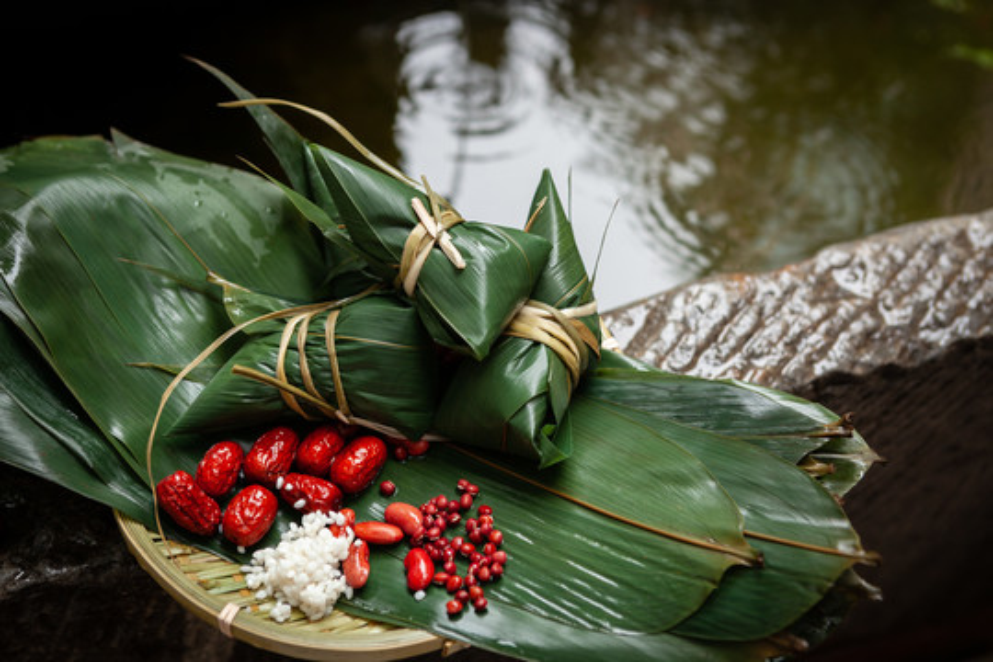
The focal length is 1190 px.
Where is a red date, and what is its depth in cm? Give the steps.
Position in the image: (311, 493)
Edge pixels: (284, 486), (341, 502)
Size in pixels = sqrt((341 - 284)**2 + (502 - 486)**2) = 59 px
Physical size ~ 2.7 cm
Distance from the camera = focal length * physical size / size in pixels = 1190 * 2.7 / 59 = 54.5 cm
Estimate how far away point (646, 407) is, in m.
0.59
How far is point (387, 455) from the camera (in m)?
0.57
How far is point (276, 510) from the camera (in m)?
0.55
